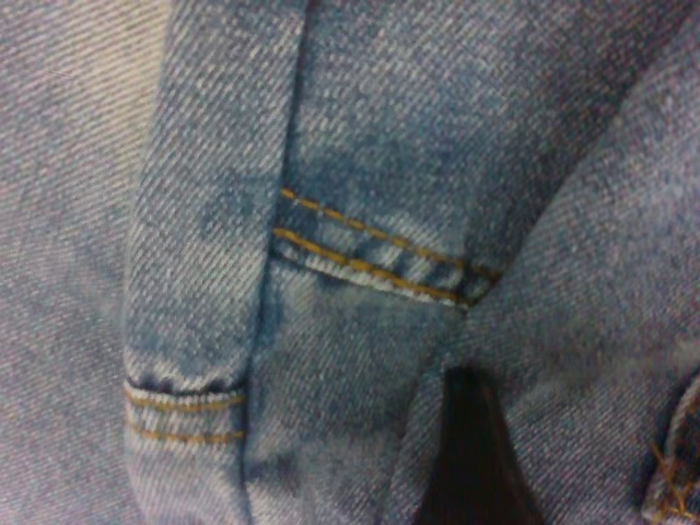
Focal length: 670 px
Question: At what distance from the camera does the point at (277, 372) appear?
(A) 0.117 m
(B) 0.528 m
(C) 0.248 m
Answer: (A) 0.117 m

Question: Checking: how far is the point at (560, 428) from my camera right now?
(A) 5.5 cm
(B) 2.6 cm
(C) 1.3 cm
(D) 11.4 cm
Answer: (D) 11.4 cm

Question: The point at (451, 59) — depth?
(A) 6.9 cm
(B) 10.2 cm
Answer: (B) 10.2 cm

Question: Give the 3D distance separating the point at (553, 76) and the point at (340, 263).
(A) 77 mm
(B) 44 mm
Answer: (B) 44 mm

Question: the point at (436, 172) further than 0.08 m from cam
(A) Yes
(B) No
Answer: (A) Yes

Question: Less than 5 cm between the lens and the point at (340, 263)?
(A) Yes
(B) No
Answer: (B) No

